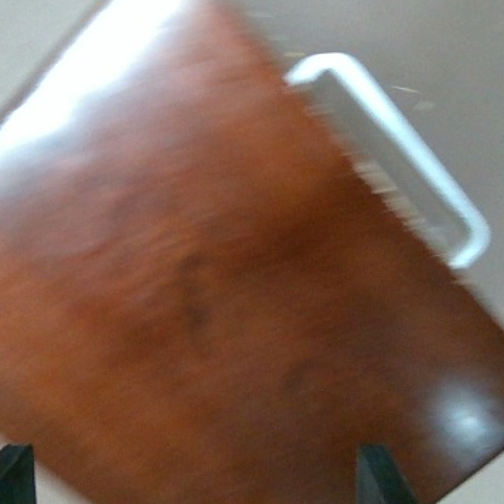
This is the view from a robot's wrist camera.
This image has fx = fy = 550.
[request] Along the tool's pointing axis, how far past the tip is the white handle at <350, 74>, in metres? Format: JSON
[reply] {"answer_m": 0.190}
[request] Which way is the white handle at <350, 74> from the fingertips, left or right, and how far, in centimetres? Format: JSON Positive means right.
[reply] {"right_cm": 8.4}
